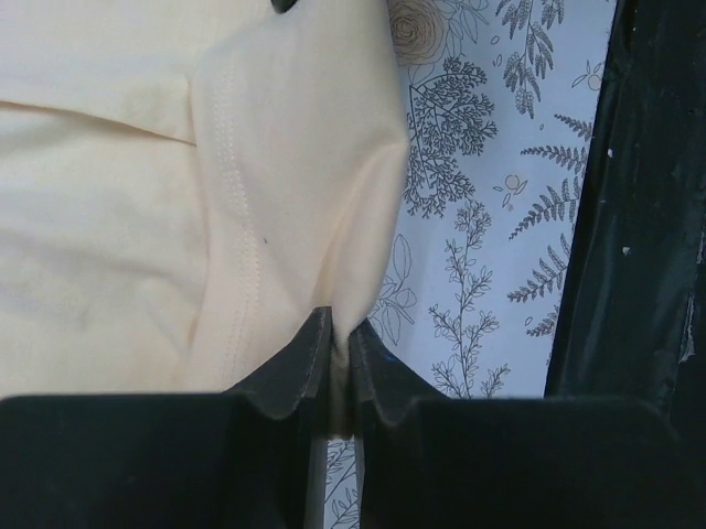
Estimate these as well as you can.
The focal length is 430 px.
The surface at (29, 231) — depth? Around 167 mm.
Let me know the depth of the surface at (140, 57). About 178 mm.
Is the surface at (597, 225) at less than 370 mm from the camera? yes
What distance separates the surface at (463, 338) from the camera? Maybe 202 mm.
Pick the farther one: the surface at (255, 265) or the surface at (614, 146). The surface at (614, 146), by depth.
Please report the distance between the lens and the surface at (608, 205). Close to 220 mm.
